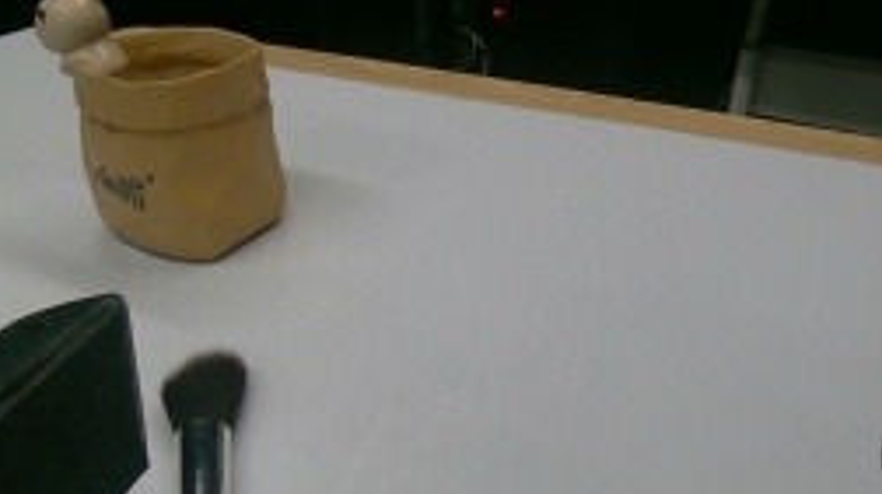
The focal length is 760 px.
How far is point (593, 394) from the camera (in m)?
0.245
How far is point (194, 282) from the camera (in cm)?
30.6
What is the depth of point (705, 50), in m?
1.587
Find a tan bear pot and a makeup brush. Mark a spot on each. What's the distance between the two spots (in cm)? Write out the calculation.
Tan bear pot: pixel (187, 180), depth ≈ 29.5 cm
Makeup brush: pixel (208, 380), depth ≈ 23.1 cm
Difference in the image plane ≈ 7.6 cm
Depth difference = 29.5 − 23.1 = 6.4 cm
Total distance = √(difference in the image plane² + depth difference²) = √(7.6² + 6.4²) = 9.9 cm
